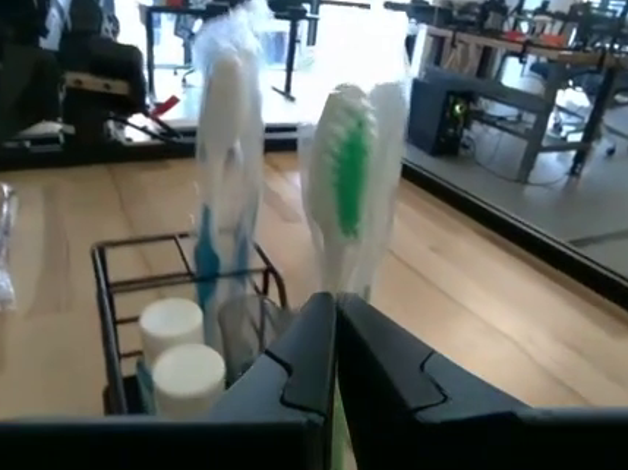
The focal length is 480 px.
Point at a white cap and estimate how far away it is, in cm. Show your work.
Position in the image: (188, 372)
Endpoints: (154, 382), (223, 382)
Apparent size = 223 - 154 = 69 px
Physical size ~ 2.1 cm
Distance = focal length * physical size / apparent size = 480 * 2.1 / 69 = 14.6 cm
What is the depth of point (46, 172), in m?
0.527
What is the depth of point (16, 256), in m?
0.380
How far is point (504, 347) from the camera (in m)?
0.347
